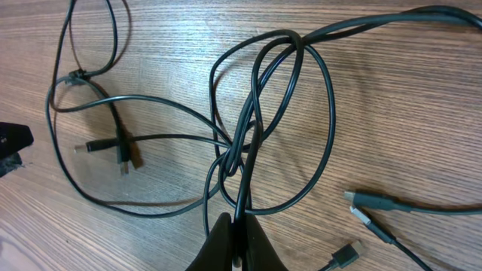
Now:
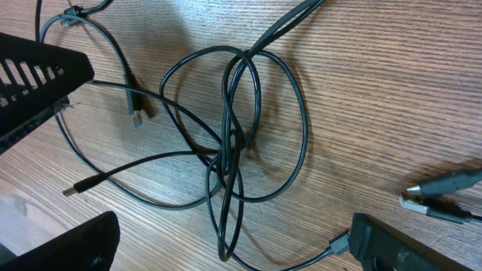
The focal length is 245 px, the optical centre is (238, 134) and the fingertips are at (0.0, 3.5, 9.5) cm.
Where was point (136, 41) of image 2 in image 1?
[129, 102]
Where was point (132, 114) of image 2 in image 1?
[120, 163]
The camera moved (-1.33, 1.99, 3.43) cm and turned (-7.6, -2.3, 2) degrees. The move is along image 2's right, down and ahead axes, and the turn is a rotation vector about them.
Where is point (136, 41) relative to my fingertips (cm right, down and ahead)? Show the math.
In image 1: (129, 102)
Lens distortion: small
With the camera's turn undone = (129, 102) rotated by (7.6, 2.3, -2) degrees = (136, 73)
Shift in y = 73 - 41 = 32 px
Pixels from centre = 73 - 134 = -61 px
Depth = (focal length * move down - pixels from centre * move ahead) / shift = (245 * 1.99 - (-61) * 3.43) / 32 = (487.55 - (-209.23)) / 32 = 696.78 / 32 = 21.8 cm
Right of the camera = (x - centre x) * depth / focal length = (136 - 238) * 21.8 / 245 = -9.1 cm
Down from the camera = (y - centre y) * depth / focal length = (41 - 134) * 21.8 / 245 = -8.3 cm
From the fingertips = (right, down, depth) - fingertips = (-9.1, -8.3, 21.8) - (0.0, 3.5, 9.5) = (-9.1, -11.8, 12.3) cm
Is that point where the fingertips would close? no
